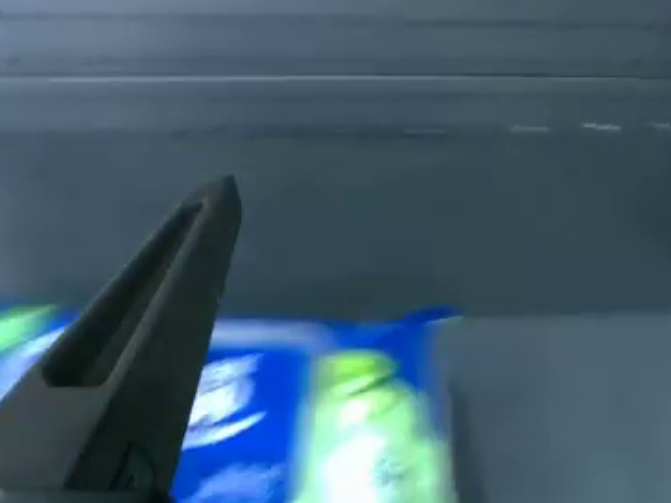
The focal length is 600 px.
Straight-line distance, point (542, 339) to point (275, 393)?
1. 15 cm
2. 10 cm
1
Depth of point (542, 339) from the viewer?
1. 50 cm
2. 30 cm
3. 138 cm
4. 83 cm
2
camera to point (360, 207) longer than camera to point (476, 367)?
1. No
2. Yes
2
